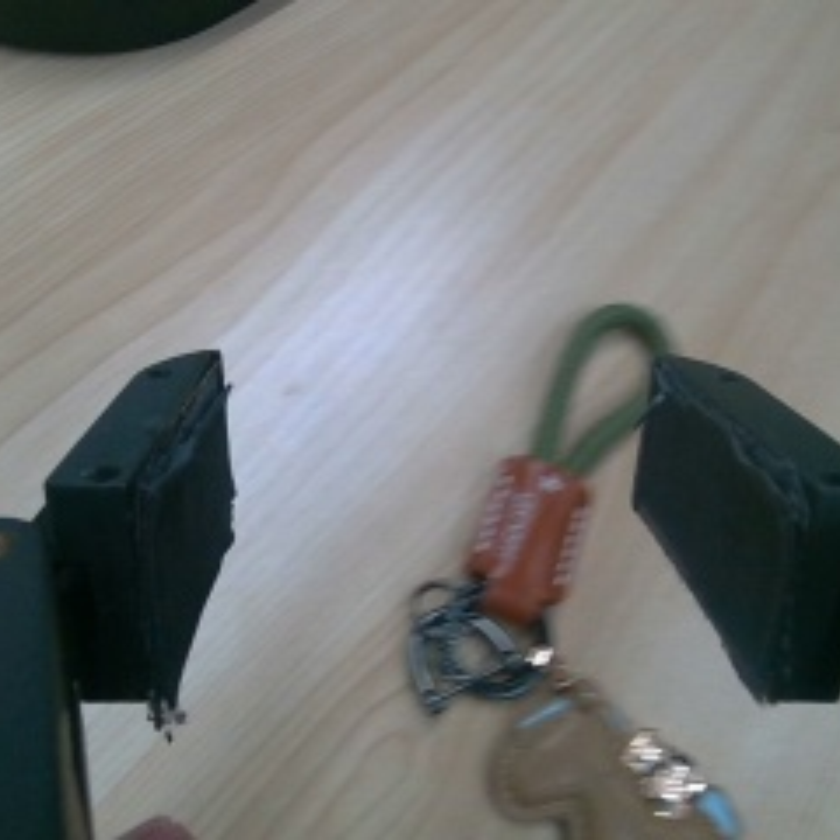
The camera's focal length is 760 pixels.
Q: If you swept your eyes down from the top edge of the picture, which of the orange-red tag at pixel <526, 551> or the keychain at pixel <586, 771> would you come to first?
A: The orange-red tag
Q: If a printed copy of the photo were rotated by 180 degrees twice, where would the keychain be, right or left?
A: Right
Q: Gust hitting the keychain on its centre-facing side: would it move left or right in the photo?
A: Right
